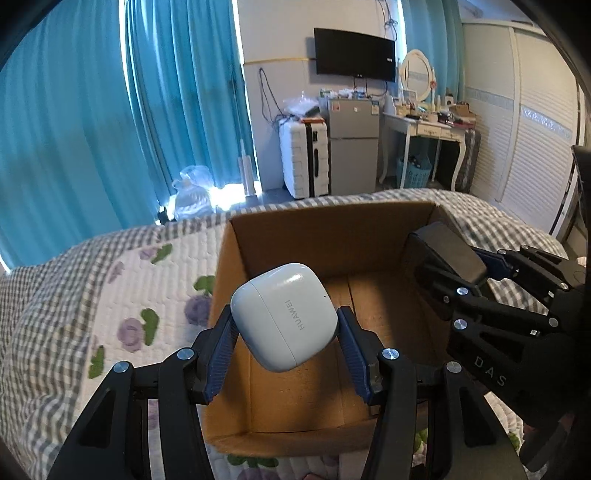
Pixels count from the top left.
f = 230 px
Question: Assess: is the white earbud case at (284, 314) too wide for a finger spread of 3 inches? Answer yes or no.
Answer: no

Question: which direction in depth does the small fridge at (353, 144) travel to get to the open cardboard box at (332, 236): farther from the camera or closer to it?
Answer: closer

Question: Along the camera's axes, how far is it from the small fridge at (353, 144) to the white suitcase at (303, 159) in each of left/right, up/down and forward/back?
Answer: left: 15 inches, down: 6 inches and forward: 0 inches

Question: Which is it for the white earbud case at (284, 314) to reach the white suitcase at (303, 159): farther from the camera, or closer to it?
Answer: farther

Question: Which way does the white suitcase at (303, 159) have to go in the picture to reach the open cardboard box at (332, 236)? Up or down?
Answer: down

